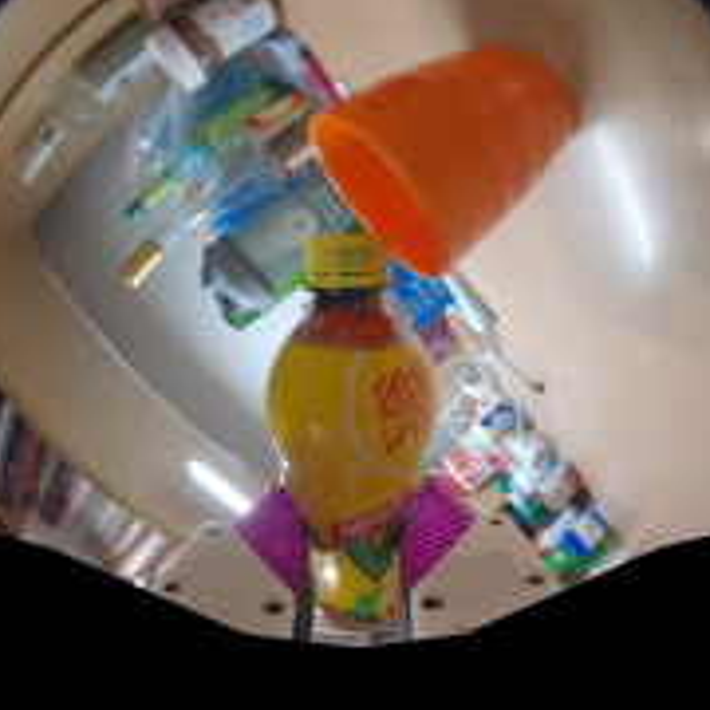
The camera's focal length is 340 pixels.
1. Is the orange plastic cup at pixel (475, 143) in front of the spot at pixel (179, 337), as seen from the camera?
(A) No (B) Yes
(B)
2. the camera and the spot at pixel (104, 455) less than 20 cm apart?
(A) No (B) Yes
(A)
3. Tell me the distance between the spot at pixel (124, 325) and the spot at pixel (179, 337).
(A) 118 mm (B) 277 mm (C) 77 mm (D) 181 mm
(A)
